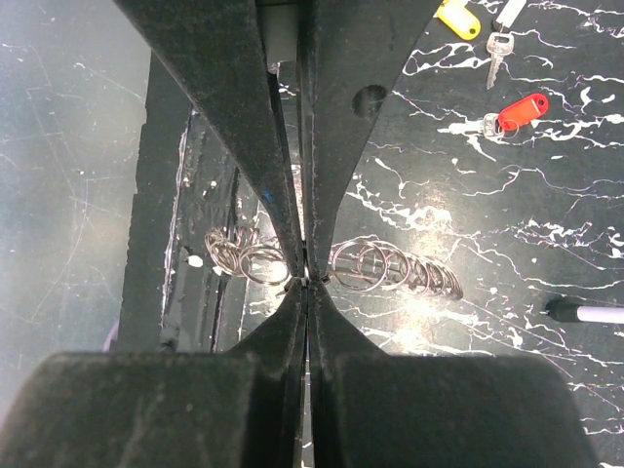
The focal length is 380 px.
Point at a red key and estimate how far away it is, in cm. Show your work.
Position in the image: (531, 106)
Edge pixels: (499, 124), (546, 99)
Apparent size = sqrt((546 - 499)**2 + (124 - 99)**2) = 53 px
Physical size ~ 4.9 cm
Distance = focal length * physical size / apparent size = 380 * 4.9 / 53 = 35.1 cm
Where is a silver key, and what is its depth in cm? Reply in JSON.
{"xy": [499, 46], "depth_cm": 37.1}
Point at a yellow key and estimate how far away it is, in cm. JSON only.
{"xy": [453, 14], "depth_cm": 37.3}
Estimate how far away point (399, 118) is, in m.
0.391
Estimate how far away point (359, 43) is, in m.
0.069
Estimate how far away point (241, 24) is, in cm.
6.2
